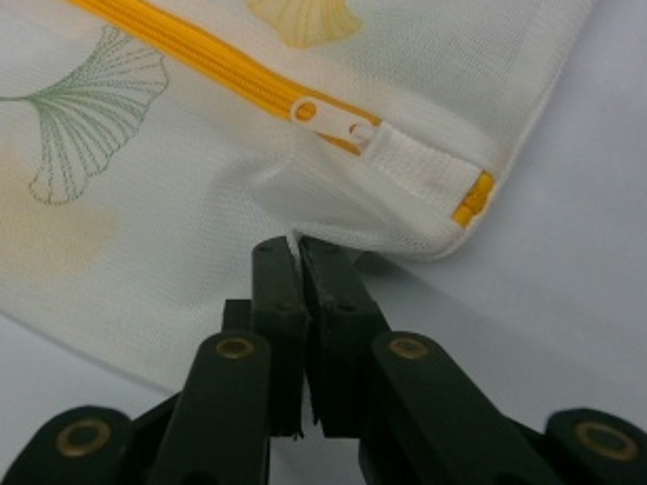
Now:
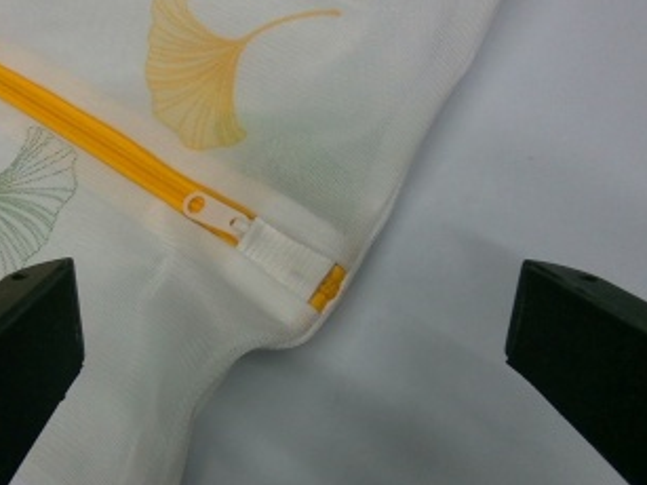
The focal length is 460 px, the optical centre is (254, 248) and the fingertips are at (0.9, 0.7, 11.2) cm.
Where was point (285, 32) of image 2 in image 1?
out of view
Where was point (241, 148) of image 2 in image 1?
[355, 41]
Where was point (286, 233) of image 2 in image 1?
[419, 139]
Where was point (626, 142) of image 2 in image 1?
out of view
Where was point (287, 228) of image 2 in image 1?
[420, 132]
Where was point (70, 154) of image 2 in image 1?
[156, 53]
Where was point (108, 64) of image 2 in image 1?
out of view
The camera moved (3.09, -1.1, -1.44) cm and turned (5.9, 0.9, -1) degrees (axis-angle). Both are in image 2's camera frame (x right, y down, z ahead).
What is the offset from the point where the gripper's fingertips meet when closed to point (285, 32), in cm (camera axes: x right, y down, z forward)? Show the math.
In image 1: out of view, so can't triangulate
Estimated depth ~ 14.4 cm
Right of the camera = (x - centre x) * depth / focal length = (285 - 254) * 14.4 / 460 = 1.0 cm
Down from the camera = (y - centre y) * depth / focal length = (32 - 248) * 14.4 / 460 = -6.8 cm
Offset = (right, down, depth) - fingertips = (1.0, -6.8, 14.4) - (0.9, 0.7, 11.2) = (0.1, -7.5, 3.2) cm
Between the fingers? no
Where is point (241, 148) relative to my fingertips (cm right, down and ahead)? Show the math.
In image 1: (355, 41)
Lens distortion: small
With the camera's turn undone = (355, 41) rotated by (-5.9, -0.9, 1) degrees = (347, 98)
Shift in x = 347 - 241 = 106 px
Pixels from centre = 347 - 254 = 93 px
Depth = (focal length * move right - pixels from centre * move ahead) / shift = (460 * 3.09 - 93 * (-1.44)) / 106 = (1421.4 - (-133.92)) / 106 = 1555.32 / 106 = 14.7 cm
Right of the camera = (x - centre x) * depth / focal length = (241 - 254) * 14.7 / 460 = -0.4 cm
Down from the camera = (y - centre y) * depth / focal length = (148 - 248) * 14.7 / 460 = -3.2 cm
Offset = (right, down, depth) - fingertips = (-0.4, -3.2, 14.7) - (0.9, 0.7, 11.2) = (-1.3, -3.9, 3.5) cm
Between the fingers? no
